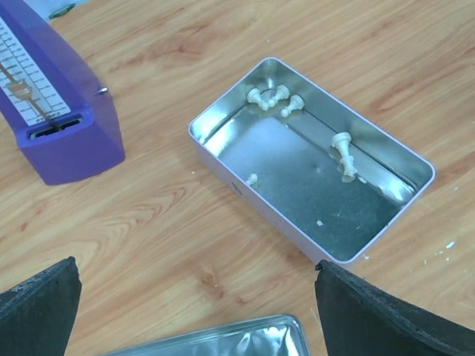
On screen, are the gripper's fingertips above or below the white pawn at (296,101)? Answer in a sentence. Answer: The gripper's fingertips appear below the white pawn at (296,101) in the shot.
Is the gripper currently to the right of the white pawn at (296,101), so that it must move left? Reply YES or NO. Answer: NO.
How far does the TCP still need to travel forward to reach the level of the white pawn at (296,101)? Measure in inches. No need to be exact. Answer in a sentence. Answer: Moving straight along its axis, the tool tip reaches the level of the white pawn at (296,101) after 11 inches.
